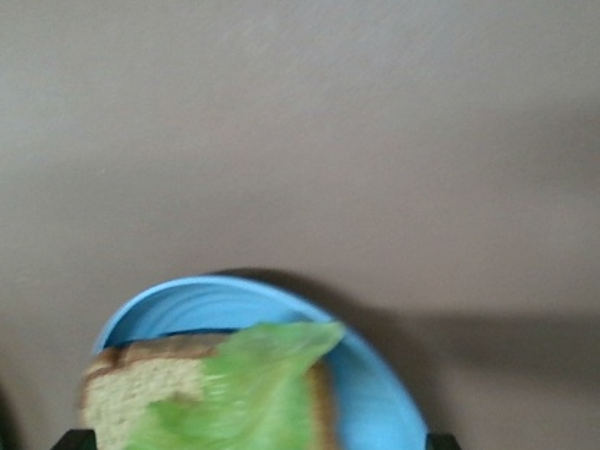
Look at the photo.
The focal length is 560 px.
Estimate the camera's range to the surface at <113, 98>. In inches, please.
Estimated at 11.2 in.

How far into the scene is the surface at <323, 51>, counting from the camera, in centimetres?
Somewhere near 23.1 cm.

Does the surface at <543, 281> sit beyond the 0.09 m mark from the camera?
yes

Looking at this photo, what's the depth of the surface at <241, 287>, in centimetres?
It's 25.9 cm away.

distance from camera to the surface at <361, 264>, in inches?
The depth is 9.8 in.

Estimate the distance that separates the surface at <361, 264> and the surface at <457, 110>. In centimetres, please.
Looks like 7.8 cm.

